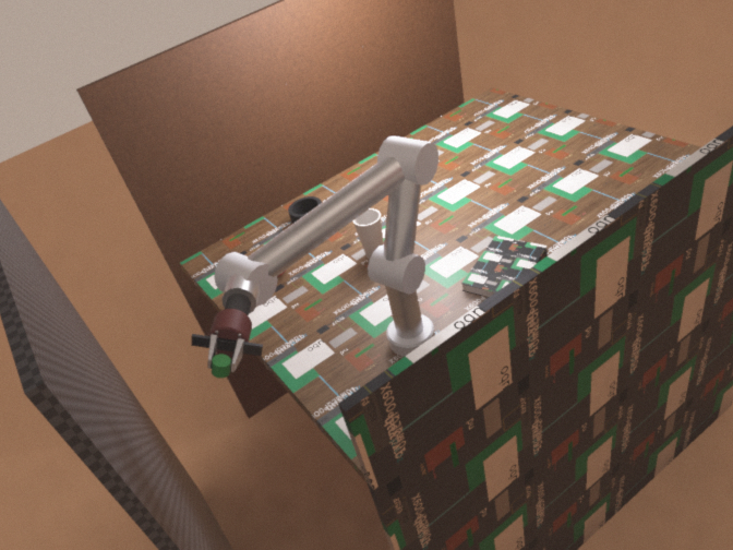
(1) Guess how far the book located at x=502, y=265 is from the lens.
(A) 0.3 m (B) 1.4 m (C) 0.7 m
Solution: (B)
(2) How far into the scene is the cylinder located at x=220, y=366, counting from the camera?
(A) 1.7 m (B) 0.9 m
Solution: (B)
(3) Where along the depth axis is the cup located at x=370, y=231, counting from the camera?
(A) 1.5 m (B) 0.8 m (C) 0.5 m (D) 2.6 m
Solution: (A)
(4) How far is the spot at x=369, y=227 from me, looking through this camera?
(A) 2.8 m (B) 0.8 m (C) 1.5 m (D) 5.4 m
Solution: (C)
(5) The spot at x=500, y=254 — depth?
(A) 4.0 m (B) 2.4 m (C) 1.4 m
Solution: (C)
(6) What distance separates the book located at x=502, y=265 from the cylinder located at x=220, y=366?
(A) 0.8 m (B) 1.4 m
Solution: (A)
(7) The spot at x=128, y=156 or the spot at x=173, y=512: which one is farther away from the camera?
(A) the spot at x=173, y=512 (B) the spot at x=128, y=156
Solution: (B)
(8) Q: distance between the spot at x=415, y=434 and the cup located at x=370, y=231?
(A) 0.6 m (B) 1.0 m
Solution: (A)
